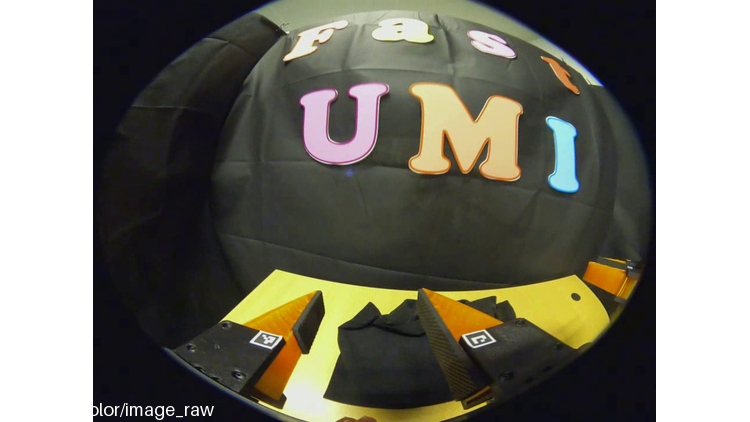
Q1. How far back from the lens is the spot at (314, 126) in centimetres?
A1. 49 cm.

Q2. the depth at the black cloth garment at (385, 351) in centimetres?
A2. 22 cm.

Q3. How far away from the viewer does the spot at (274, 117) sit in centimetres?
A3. 50 cm.

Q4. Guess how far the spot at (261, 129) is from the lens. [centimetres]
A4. 51 cm.

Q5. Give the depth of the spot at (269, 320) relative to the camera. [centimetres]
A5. 8 cm.

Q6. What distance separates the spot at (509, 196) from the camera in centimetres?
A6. 42 cm.

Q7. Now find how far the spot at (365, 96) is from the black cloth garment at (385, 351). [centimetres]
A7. 67 cm.

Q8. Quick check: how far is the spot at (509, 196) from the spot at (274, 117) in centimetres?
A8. 79 cm.

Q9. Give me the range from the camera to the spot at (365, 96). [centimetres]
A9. 43 cm.

